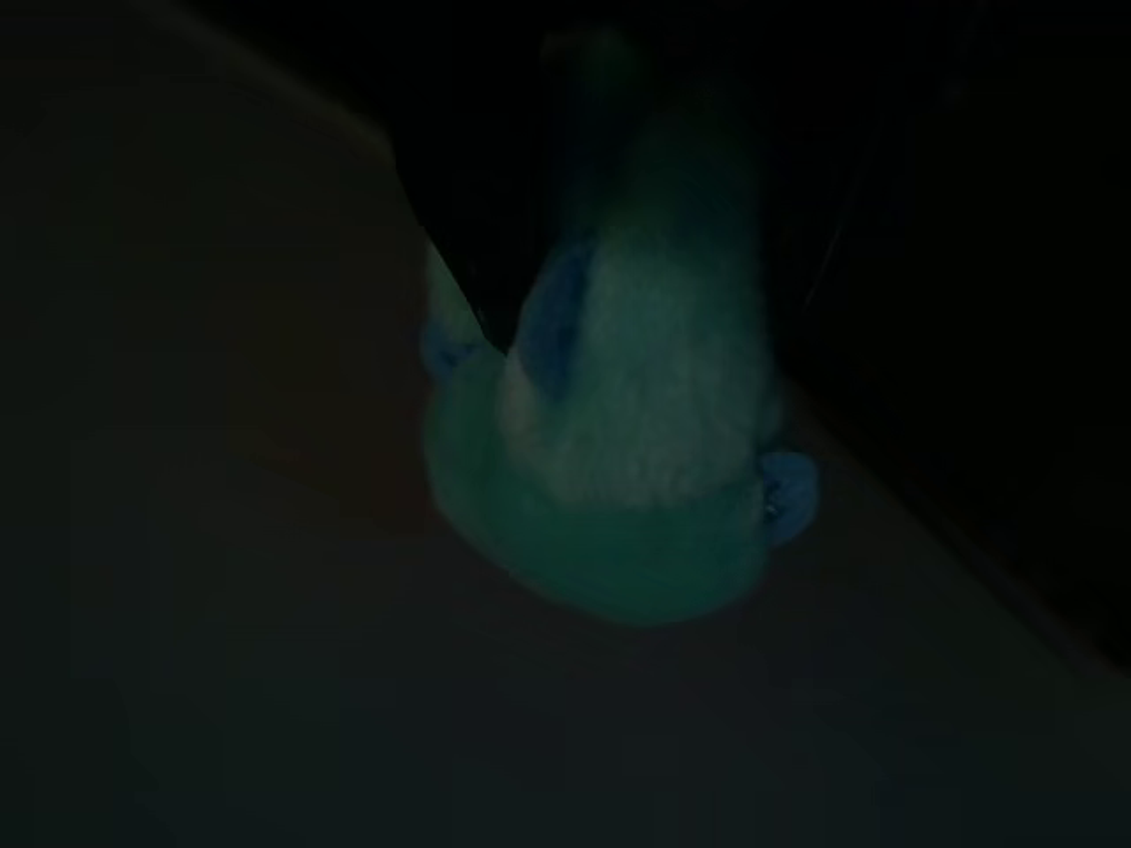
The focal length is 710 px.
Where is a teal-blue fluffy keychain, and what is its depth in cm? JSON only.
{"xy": [607, 460], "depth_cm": 7.9}
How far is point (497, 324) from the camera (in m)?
0.08
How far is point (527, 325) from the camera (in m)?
0.07
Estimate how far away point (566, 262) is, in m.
0.07
